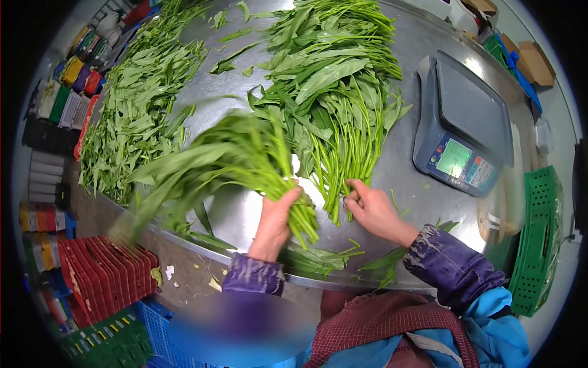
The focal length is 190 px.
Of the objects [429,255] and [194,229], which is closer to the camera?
[429,255]

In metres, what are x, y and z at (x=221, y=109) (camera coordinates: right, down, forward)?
(-0.209, -0.208, 0.445)

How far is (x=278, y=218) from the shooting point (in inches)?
12.05

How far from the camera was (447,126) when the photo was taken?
0.313 metres

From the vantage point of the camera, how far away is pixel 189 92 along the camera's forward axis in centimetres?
45.9

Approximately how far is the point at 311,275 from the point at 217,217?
0.870 feet

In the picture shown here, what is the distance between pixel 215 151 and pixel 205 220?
24.9cm

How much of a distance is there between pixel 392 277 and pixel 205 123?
624 millimetres

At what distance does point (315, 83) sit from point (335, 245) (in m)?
0.361

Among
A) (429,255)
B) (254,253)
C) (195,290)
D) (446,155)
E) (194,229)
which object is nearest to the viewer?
(429,255)

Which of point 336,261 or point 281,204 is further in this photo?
point 336,261

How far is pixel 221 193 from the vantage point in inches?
16.94

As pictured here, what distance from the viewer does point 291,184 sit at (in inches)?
13.31

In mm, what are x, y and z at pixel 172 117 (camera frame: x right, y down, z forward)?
(-387, -214, 453)

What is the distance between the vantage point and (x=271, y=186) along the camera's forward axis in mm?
326

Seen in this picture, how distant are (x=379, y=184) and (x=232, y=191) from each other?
0.348m

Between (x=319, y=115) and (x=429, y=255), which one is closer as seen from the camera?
(x=429, y=255)

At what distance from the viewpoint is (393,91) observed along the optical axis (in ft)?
1.411

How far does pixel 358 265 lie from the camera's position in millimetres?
406

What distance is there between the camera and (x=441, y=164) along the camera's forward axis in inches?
14.44

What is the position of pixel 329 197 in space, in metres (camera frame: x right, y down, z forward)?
(0.061, 0.020, 0.390)

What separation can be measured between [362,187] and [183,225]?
43.5 cm

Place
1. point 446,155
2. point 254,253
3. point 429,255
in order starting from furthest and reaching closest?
1. point 446,155
2. point 254,253
3. point 429,255
